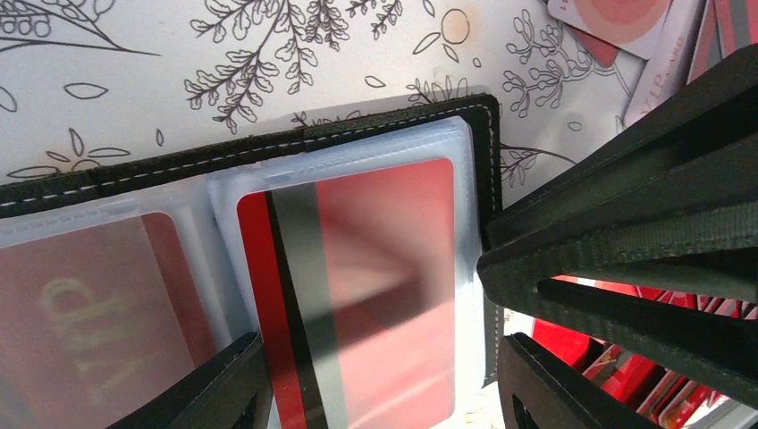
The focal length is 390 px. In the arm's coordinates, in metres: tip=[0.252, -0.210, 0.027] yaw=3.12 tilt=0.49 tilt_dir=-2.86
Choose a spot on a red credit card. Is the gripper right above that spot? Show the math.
Red credit card: pixel (375, 287)
Where the gripper would land: (367, 327)
Offset right in the image ≈ 0.003 m
Offset up in the image ≈ 0.011 m
Image right, in the arm's axes = (cos(yaw), sin(yaw)) = (cos(3.12), sin(3.12)) = (-1.000, 0.022)
Image up, in the arm's axes = (-sin(yaw), cos(yaw)) = (-0.022, -1.000)
Move = offset right * image right + offset up * image up = 0.003 * (-1.000, 0.022) + 0.011 * (-0.022, -1.000) = (-0.003, -0.011) m
Target = tip + move = (0.252, -0.210) + (-0.003, -0.011) = (0.249, -0.221) m
Length of the move = sqrt((-0.003)^2 + (-0.011)^2) = 0.011 m
Lined up (within 0.02 m)? 0.011 < 0.02, so yes
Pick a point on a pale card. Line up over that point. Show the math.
Pale card: pixel (616, 17)
Where the gripper would land: (367, 327)
Offset right in the image ≈ 0.094 m
Offset up in the image ≈ 0.083 m
Image right, in the arm's axes = (cos(yaw), sin(yaw)) = (cos(3.12), sin(3.12)) = (-1.000, 0.022)
Image up, in the arm's axes = (-sin(yaw), cos(yaw)) = (-0.022, -1.000)
Move = offset right * image right + offset up * image up = 0.094 * (-1.000, 0.022) + 0.083 * (-0.022, -1.000) = (-0.096, -0.081) m
Target = tip + move = (0.252, -0.210) + (-0.096, -0.081) = (0.156, -0.291) m
Length of the move = sqrt((-0.096)^2 + (-0.081)^2) = 0.126 m
Lined up before the move (within 0.02 m)? 0.126 >= 0.02, so no
